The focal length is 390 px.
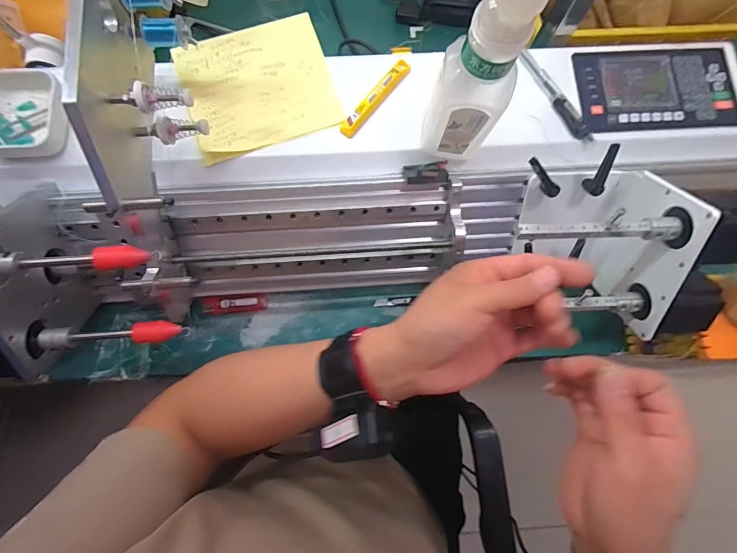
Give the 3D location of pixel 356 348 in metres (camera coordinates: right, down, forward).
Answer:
(-0.010, 0.057, 0.310)

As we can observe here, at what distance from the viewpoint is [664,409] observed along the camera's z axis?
273 millimetres

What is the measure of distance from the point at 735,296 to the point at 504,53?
338mm

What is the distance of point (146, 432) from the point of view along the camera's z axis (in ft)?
1.064

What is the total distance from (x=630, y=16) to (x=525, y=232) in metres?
0.401

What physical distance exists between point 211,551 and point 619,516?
263 millimetres

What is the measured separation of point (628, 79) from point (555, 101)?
0.088 meters

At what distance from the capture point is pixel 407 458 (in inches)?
23.55

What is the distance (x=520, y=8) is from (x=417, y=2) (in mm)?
440

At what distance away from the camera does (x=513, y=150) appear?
41.5 cm

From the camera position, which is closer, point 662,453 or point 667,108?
point 662,453

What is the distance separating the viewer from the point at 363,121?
15.91 inches

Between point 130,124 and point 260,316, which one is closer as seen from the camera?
point 130,124

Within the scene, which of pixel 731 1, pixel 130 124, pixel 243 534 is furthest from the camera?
pixel 731 1

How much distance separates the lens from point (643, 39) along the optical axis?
1.726 ft

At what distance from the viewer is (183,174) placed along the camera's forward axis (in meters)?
0.381

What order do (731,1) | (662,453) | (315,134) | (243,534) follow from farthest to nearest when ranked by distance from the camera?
1. (731,1)
2. (315,134)
3. (243,534)
4. (662,453)

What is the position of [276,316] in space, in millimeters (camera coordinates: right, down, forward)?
(-116, 50, 495)

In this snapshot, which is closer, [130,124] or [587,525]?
[587,525]

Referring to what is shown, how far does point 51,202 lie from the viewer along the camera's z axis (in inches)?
15.23

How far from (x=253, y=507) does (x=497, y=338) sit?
0.826ft

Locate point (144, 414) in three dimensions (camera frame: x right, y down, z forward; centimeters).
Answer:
(-20.1, 12.3, 35.0)

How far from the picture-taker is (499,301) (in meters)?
0.279
